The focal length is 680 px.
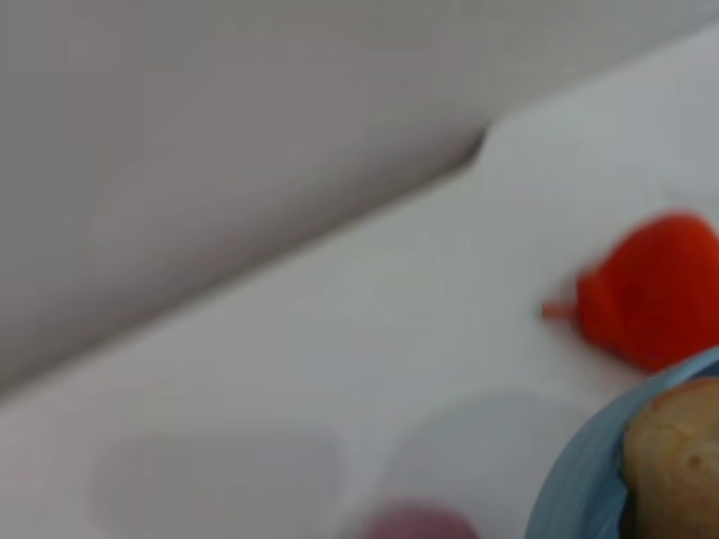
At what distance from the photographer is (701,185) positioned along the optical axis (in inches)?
17.50

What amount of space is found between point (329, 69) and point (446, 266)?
0.405 feet

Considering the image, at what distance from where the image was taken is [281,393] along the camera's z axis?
1.062 feet

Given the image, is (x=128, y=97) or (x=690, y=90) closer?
(x=128, y=97)

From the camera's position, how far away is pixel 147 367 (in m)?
0.325

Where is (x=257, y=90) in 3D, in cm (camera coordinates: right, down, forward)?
(-4.4, -8.5, 31.9)

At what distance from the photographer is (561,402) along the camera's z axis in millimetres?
336

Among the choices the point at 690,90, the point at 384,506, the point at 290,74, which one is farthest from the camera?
the point at 690,90

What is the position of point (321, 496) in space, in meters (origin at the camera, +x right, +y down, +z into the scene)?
(-0.013, 0.097, 0.296)

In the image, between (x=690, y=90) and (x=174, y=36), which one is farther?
(x=690, y=90)

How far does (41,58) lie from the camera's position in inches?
9.69

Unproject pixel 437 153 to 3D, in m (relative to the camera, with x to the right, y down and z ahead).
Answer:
(0.056, -0.079, 0.452)

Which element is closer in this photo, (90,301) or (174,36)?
(174,36)

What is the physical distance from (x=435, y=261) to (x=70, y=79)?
0.678ft

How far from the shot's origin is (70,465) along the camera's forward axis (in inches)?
11.57

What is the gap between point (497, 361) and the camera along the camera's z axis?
34.7 centimetres

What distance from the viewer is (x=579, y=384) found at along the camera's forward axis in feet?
1.128

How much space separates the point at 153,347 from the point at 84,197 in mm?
78

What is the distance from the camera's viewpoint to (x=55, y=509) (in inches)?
11.12

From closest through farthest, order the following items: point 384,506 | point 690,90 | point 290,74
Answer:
point 384,506 < point 290,74 < point 690,90

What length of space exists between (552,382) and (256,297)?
0.156 meters

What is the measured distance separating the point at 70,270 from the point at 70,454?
0.279 ft

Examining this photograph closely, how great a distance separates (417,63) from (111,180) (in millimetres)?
175
